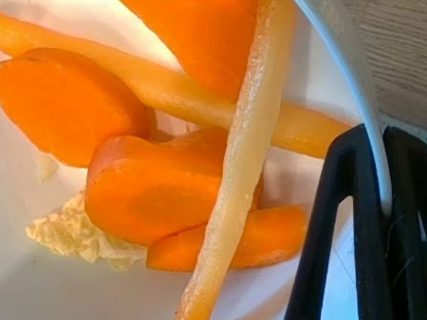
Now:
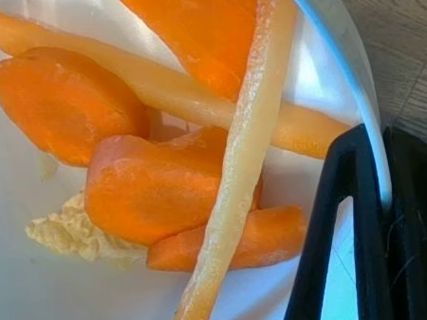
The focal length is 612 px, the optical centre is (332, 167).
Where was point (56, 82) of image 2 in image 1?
moved
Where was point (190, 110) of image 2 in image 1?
moved
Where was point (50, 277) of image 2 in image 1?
moved
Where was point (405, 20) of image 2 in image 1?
out of view
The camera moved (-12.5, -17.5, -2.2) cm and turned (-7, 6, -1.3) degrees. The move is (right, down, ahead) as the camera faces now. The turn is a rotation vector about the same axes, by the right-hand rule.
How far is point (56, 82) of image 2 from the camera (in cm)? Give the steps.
Match in image 1: it moved, so can't triangulate
Depth by eye ≈ 13.6 cm
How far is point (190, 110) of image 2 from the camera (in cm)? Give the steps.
Match in image 1: it moved, so can't triangulate
Depth by eye ≈ 14.2 cm
